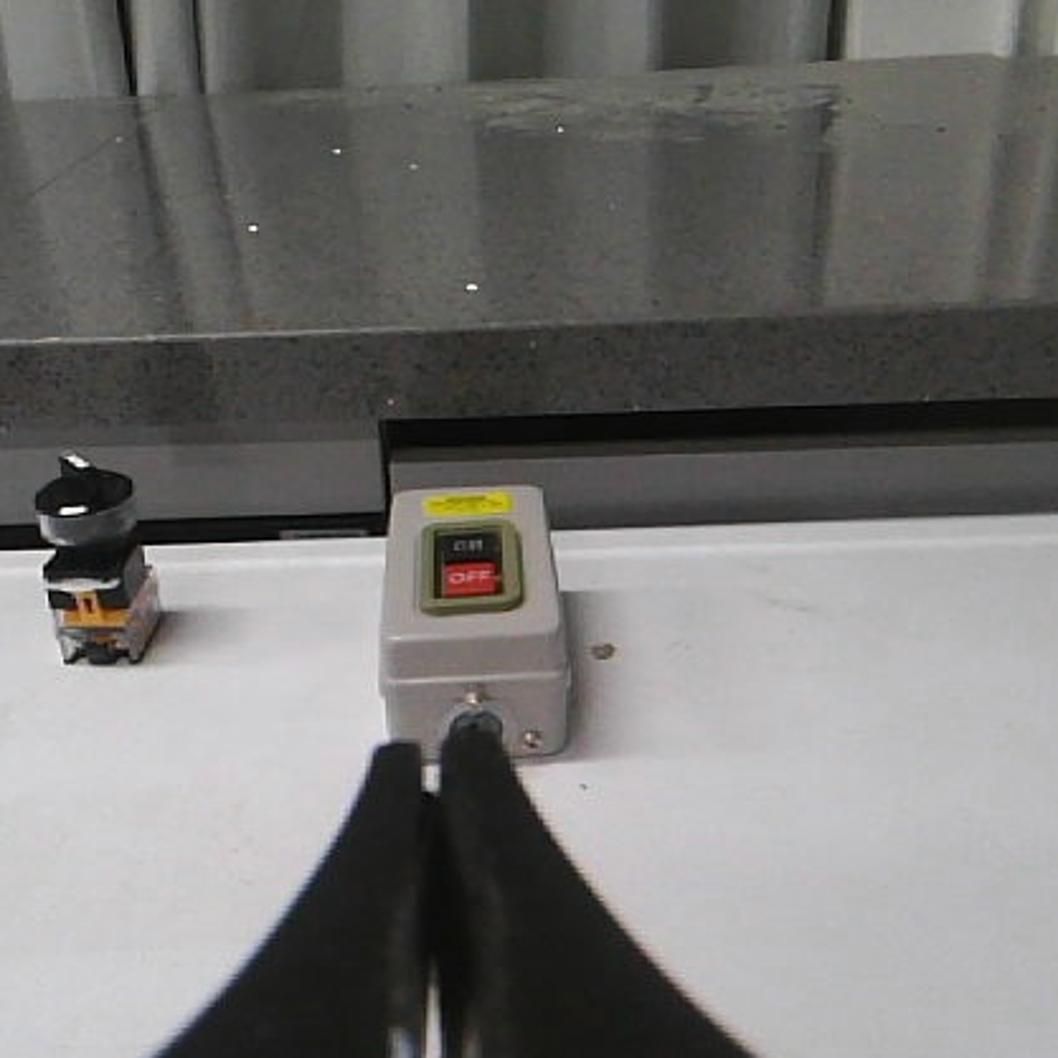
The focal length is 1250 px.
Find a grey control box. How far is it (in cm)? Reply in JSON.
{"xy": [473, 622], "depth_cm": 38.2}
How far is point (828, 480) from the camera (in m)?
0.524
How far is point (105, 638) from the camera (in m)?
0.455
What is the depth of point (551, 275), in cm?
53.8
